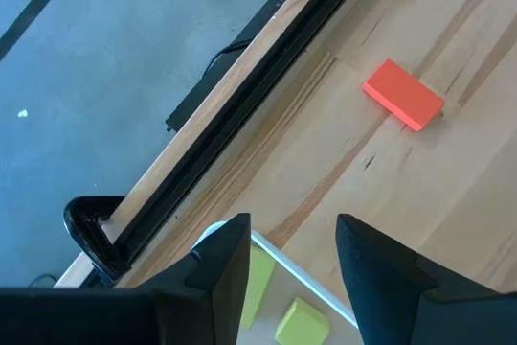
(1) alignment move for the yellow-green block at pixel [303, 330] (mm)?
Solution: right by 14 mm, down by 133 mm
(2) Please estimate how far the yellow-green block at pixel [303, 330] lies ahead of the gripper tips along its pointing axis. [mm]
Solution: ~82 mm
